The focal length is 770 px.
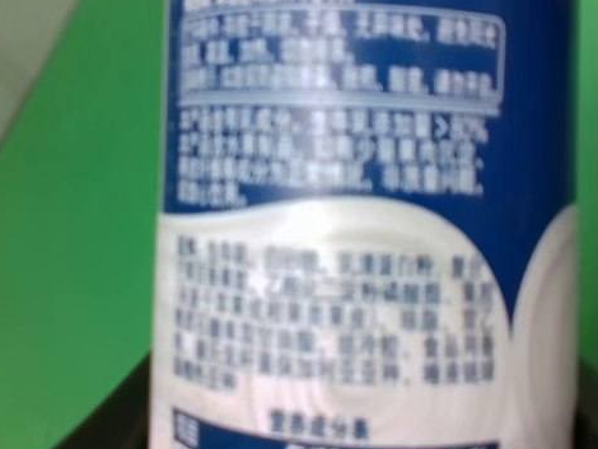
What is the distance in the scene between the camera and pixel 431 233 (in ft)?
0.243

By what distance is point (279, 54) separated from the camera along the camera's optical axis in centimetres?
7.5

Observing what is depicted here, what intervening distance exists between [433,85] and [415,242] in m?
0.015

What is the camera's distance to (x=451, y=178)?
74 mm

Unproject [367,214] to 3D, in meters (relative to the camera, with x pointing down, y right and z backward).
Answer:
(-0.001, 0.006, -0.073)

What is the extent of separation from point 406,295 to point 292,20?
0.094 feet

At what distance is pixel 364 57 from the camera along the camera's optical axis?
73 millimetres

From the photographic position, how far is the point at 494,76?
0.075 meters

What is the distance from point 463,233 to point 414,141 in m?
0.010

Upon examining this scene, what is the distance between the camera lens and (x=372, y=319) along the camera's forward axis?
0.241 ft

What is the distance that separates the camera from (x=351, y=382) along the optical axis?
0.074 metres

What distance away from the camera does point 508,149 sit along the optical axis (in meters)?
0.076

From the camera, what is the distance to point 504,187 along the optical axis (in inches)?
3.00

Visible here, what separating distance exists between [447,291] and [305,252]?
0.014 m

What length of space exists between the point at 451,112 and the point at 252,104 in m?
0.019

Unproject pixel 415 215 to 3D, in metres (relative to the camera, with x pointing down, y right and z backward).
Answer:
(-0.001, 0.011, -0.074)

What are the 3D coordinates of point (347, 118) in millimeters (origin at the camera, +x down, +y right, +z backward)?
(-10, 5, -73)
